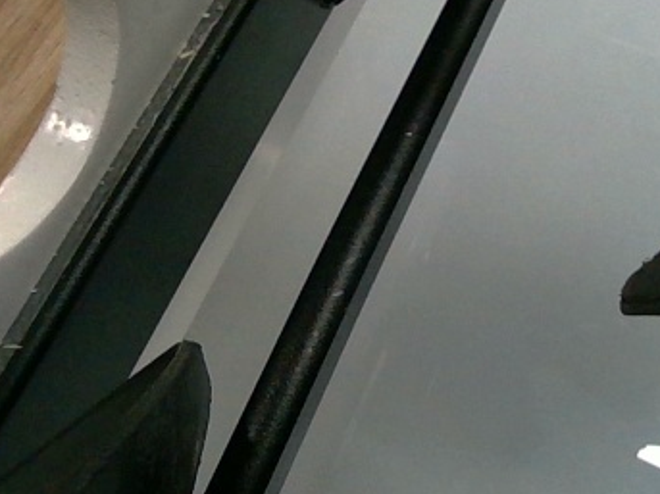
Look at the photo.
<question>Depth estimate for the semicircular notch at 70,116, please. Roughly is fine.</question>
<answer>9 cm</answer>
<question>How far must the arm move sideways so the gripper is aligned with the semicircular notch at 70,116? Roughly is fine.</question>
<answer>left: 5 cm</answer>
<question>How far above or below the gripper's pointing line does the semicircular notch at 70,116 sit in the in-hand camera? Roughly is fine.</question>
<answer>up: 3 cm</answer>
